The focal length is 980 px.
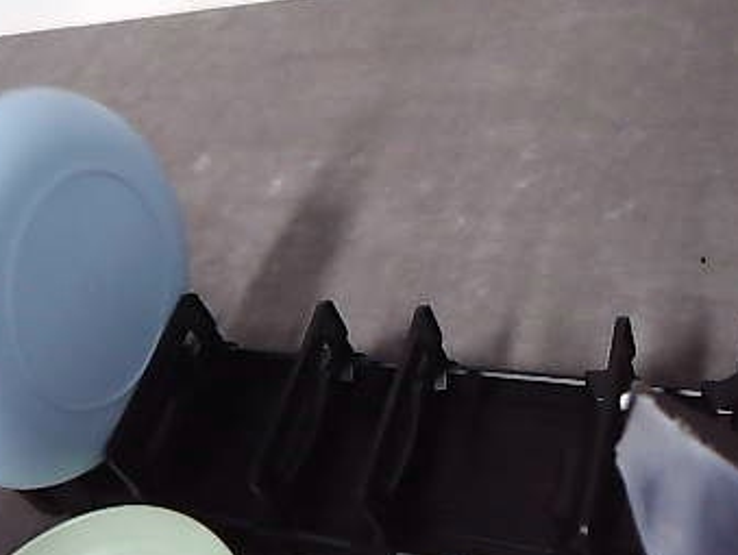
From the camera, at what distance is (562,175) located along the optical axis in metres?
0.615

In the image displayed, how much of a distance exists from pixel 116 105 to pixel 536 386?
1.662 feet

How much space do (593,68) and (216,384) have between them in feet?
1.074

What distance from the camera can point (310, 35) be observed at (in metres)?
0.816

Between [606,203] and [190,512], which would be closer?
[190,512]

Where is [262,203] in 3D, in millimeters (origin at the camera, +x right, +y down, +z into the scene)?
(-77, -53, 699)

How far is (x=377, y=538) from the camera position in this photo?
465mm

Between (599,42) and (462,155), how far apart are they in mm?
127

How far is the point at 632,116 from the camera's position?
24.63 inches

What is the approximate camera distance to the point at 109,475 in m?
0.537

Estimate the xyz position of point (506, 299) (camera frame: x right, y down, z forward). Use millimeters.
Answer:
(78, 12, 572)

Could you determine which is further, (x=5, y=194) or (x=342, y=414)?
(x=342, y=414)

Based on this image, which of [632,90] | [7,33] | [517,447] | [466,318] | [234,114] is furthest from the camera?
[7,33]

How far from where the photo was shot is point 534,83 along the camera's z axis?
67.8 centimetres

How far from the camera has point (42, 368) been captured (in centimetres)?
44.2

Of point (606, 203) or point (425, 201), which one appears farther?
point (425, 201)

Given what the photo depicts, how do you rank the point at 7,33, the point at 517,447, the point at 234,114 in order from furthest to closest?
the point at 7,33
the point at 234,114
the point at 517,447

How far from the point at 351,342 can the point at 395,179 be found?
5.23 inches

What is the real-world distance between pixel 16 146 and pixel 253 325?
237mm

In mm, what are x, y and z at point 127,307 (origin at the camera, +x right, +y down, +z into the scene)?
(-123, 16, 495)

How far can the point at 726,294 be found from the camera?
52.5cm

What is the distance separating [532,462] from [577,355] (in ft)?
0.230

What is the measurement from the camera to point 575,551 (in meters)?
0.443
